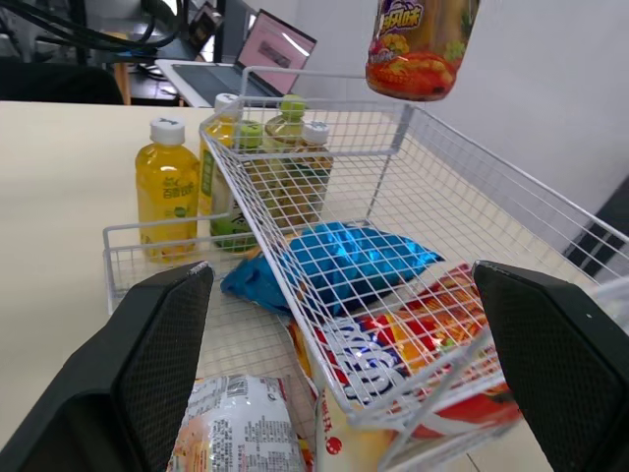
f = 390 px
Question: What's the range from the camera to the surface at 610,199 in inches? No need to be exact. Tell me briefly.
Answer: The depth of the surface at 610,199 is 26 inches.

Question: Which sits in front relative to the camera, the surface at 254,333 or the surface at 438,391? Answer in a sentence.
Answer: Comparing the surface at 254,333 and the surface at 438,391, the smaller distance from the camera belongs to the surface at 438,391.

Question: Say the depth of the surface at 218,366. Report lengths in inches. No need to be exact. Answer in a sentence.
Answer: The surface at 218,366 has a depth from the camera of 13 inches.

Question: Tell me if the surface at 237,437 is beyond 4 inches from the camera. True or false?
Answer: true

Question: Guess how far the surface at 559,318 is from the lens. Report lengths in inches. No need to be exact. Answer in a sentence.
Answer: The surface at 559,318 lies at roughly 3 inches from the camera.

